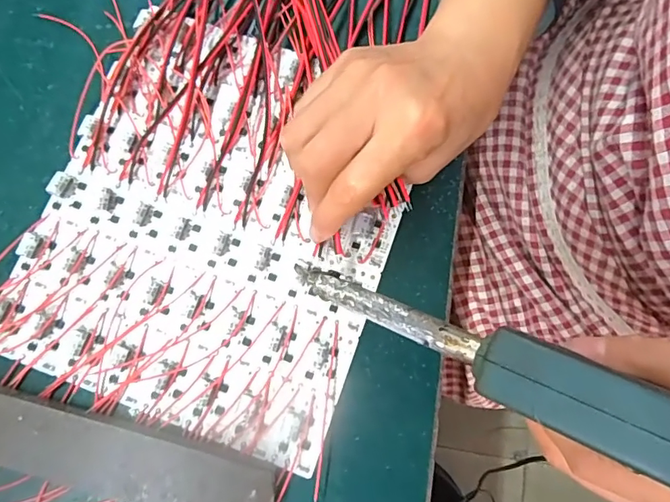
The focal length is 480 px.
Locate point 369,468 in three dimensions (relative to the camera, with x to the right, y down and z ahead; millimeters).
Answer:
(18, 119, 261)

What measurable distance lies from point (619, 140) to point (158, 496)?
1.005 feet

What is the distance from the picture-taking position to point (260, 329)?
0.271 metres

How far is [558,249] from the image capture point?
0.339 meters

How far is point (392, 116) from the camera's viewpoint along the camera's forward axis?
21.3cm

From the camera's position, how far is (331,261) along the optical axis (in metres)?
0.282

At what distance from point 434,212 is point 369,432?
0.438 feet

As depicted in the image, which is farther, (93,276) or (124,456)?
(93,276)

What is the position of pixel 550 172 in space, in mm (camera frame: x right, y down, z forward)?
(146, -53, 332)

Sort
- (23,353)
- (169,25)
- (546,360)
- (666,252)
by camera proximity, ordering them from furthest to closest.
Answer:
(169,25), (23,353), (666,252), (546,360)

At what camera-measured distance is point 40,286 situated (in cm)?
27.1

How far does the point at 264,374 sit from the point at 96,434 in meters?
0.090

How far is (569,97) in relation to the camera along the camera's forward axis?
32.1cm

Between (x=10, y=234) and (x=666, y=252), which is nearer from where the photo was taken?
(x=666, y=252)

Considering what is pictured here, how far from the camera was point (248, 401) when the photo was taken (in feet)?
0.831

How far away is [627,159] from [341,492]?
23.7 cm

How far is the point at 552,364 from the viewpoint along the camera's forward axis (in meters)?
0.169

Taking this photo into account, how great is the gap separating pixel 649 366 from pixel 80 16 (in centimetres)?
38.4

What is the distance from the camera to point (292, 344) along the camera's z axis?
271 millimetres

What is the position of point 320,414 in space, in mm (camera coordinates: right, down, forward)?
(-9, 90, 262)

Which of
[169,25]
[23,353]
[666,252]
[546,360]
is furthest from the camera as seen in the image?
[169,25]

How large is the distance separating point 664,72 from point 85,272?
307mm

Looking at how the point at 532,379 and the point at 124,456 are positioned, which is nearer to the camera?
the point at 532,379
